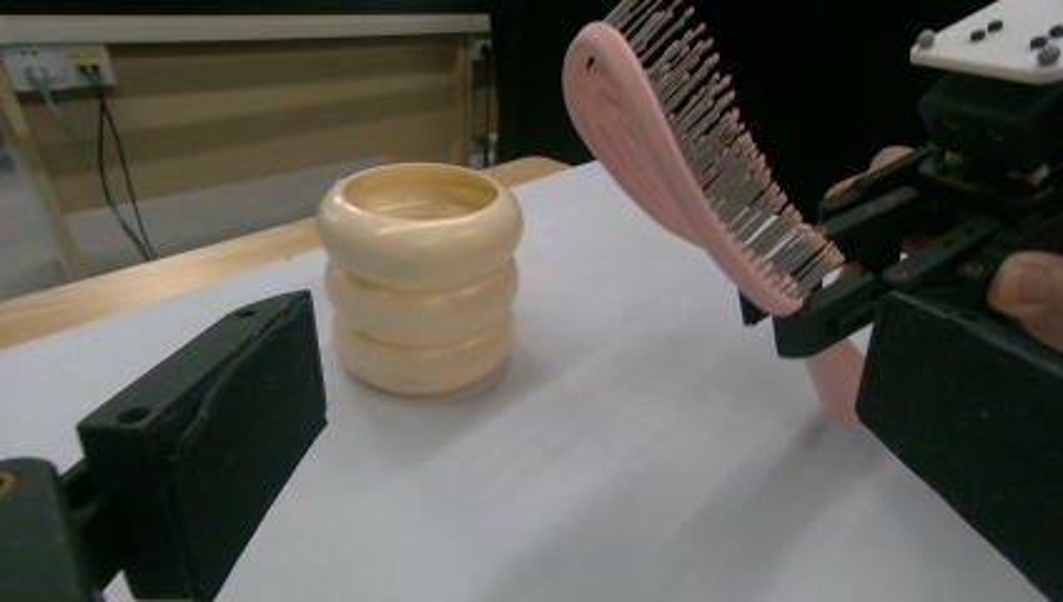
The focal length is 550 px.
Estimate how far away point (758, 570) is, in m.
0.22
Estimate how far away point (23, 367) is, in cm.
29.2
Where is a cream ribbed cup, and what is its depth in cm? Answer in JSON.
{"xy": [384, 234], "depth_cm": 24.0}
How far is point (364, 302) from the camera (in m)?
0.26
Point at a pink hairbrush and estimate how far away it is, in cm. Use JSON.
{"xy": [665, 136], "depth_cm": 14.1}
